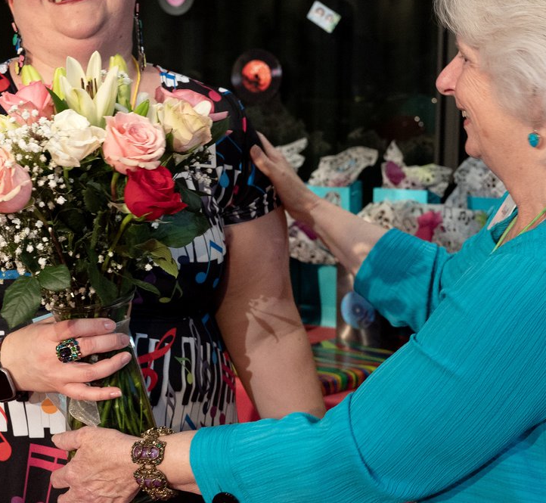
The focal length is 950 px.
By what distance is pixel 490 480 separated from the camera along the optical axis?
1.15 metres

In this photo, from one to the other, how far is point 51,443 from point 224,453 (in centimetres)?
34

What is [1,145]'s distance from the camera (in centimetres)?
109

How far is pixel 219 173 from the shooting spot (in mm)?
1518

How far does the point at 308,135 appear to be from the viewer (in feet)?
14.5

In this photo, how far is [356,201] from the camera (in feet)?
10.7

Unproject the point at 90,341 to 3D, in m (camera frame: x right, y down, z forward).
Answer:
(-0.23, 0.11, 1.20)

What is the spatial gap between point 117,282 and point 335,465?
35 centimetres

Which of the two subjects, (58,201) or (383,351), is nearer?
(58,201)

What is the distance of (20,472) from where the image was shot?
1372 millimetres

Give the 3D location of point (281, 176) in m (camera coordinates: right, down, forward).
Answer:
(0.02, -0.13, 1.69)

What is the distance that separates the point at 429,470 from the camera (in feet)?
3.62

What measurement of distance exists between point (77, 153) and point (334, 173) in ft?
7.42

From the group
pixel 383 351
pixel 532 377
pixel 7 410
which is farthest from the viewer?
pixel 383 351

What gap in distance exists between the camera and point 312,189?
327 centimetres

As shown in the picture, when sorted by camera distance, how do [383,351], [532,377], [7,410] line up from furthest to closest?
1. [383,351]
2. [7,410]
3. [532,377]

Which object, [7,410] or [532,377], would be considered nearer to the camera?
[532,377]

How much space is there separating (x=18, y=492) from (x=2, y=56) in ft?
13.7

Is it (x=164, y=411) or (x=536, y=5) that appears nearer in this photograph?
(x=536, y=5)

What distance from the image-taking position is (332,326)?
3204mm

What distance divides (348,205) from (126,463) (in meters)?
2.07

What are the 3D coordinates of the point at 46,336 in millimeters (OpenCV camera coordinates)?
(-291, 109, 1229)

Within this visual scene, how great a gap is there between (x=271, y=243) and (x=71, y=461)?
52 cm
